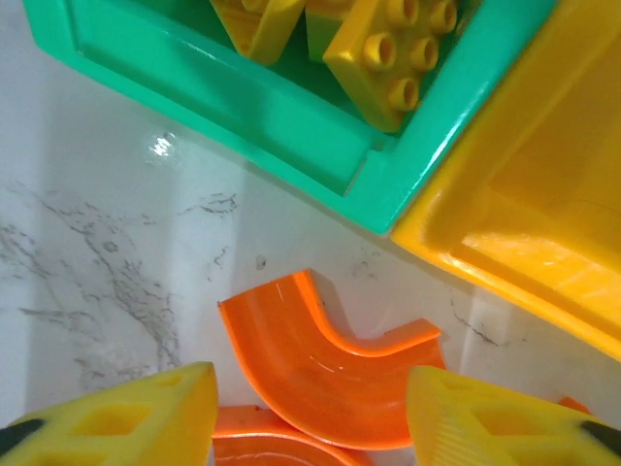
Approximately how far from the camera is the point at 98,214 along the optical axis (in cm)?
14.3

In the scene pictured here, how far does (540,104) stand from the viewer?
0.234 feet

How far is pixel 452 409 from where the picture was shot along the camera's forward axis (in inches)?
2.66

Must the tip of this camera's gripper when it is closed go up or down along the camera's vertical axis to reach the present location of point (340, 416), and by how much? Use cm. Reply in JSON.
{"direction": "down", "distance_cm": 2.3}

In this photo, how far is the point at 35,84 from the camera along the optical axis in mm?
145

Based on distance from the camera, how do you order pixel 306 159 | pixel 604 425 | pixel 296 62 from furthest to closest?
pixel 296 62 → pixel 306 159 → pixel 604 425

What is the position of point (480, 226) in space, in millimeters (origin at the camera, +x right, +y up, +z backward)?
(43, 2, -97)

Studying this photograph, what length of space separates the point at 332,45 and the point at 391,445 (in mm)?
121

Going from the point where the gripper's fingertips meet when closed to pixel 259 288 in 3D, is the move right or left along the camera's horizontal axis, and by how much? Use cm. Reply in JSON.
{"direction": "left", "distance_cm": 1.8}

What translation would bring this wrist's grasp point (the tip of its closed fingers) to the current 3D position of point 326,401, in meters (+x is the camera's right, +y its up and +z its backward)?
(0.005, -0.018, -0.032)

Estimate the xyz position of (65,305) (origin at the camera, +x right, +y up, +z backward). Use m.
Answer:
(-0.092, -0.026, -0.142)

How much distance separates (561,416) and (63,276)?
15.7cm

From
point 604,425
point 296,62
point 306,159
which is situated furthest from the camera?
point 296,62

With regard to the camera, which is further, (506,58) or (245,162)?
(245,162)

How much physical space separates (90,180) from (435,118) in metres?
0.126

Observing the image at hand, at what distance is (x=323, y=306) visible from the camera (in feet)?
0.456

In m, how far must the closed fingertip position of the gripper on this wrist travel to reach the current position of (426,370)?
0.027

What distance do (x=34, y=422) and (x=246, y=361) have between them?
65 mm

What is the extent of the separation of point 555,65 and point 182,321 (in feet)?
0.433

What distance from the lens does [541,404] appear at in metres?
0.070

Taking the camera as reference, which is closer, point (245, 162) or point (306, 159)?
point (306, 159)

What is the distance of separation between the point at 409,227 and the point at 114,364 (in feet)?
0.387

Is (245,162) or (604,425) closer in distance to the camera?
(604,425)

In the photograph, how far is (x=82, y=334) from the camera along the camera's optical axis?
142 mm

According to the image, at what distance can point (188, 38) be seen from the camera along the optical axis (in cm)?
9.7

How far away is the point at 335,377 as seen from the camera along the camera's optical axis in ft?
0.415

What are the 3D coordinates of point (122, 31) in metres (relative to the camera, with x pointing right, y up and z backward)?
(-0.051, 0.056, -0.103)
